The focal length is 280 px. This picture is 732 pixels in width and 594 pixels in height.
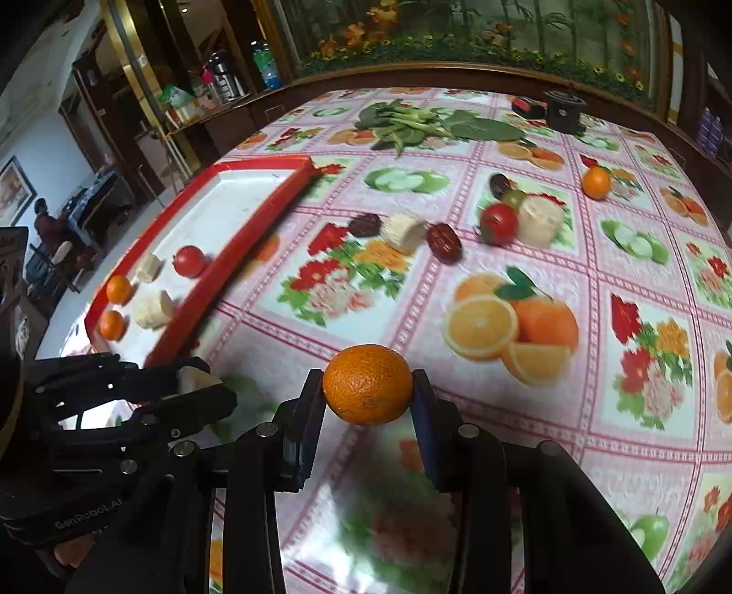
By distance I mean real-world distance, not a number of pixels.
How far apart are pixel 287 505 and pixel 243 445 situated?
0.279 feet

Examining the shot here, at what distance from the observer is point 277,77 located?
103.8cm

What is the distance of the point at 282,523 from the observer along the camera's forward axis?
0.113m

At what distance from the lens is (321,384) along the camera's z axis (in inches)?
4.35

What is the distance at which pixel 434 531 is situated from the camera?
0.100m

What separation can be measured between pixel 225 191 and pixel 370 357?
0.354m

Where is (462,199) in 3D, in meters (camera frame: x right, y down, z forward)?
(0.086, -0.092, 0.224)

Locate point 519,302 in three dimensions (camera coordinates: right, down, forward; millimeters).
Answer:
(99, -2, 161)

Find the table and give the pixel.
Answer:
[617, 462]

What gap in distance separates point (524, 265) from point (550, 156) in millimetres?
203

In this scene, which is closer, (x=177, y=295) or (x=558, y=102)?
(x=177, y=295)

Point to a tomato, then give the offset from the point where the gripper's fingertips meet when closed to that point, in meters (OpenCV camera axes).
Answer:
(498, 223), offset (0.091, -0.092, 0.041)

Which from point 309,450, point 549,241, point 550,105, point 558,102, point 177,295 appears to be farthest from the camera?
point 550,105

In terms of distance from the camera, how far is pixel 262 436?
0.074m

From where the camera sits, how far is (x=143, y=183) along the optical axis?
2.500 metres

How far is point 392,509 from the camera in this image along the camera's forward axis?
11.2cm

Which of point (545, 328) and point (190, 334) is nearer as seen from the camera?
point (545, 328)

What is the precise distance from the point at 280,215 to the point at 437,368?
213mm

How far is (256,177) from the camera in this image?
33.2 cm
